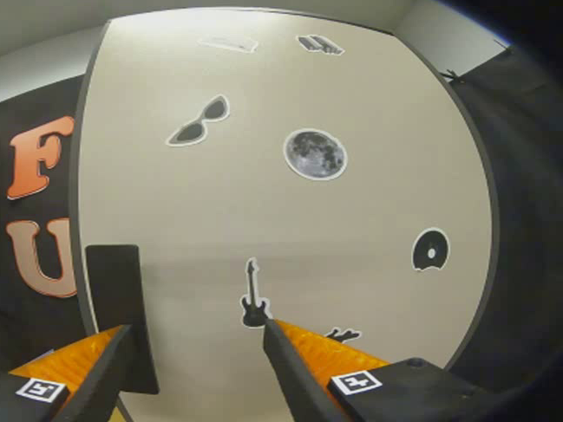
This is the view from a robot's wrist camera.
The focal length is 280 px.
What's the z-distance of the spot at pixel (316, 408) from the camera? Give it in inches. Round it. 3 in
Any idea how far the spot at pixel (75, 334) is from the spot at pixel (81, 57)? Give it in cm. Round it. 188 cm
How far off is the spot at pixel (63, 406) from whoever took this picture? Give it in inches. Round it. 2 in
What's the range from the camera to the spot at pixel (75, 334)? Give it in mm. 588 mm
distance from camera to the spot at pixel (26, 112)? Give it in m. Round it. 0.69 m
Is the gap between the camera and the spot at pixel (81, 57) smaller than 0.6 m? No
